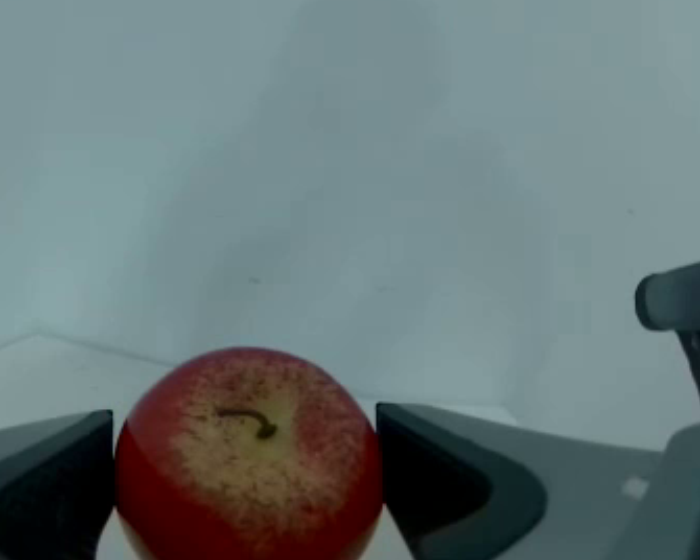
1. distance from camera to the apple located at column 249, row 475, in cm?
about 6.9 cm
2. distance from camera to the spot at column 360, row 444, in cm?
about 9.2 cm
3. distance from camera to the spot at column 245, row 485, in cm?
about 6.7 cm
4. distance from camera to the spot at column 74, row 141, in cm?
about 34.4 cm
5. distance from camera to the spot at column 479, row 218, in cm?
about 44.4 cm
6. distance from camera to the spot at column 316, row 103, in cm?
about 39.4 cm
